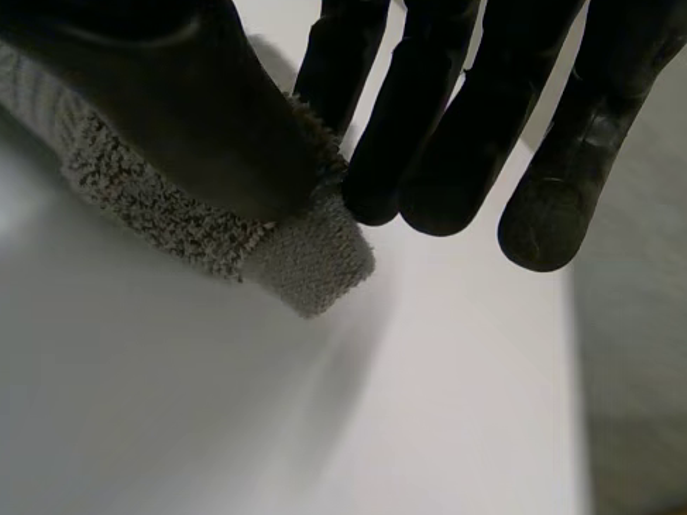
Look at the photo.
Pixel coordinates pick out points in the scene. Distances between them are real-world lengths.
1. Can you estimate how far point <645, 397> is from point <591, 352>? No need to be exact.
Best guess: 11 centimetres.
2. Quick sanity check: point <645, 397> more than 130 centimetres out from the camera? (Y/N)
N
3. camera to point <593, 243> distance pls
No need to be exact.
Roughly 67 centimetres from the viewpoint.
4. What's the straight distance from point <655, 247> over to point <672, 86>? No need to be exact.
Looks like 19 centimetres.
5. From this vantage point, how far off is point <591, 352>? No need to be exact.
Somewhere near 75 centimetres.
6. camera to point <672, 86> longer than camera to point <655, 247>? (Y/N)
N
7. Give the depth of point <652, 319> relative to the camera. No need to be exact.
Roughly 69 centimetres.
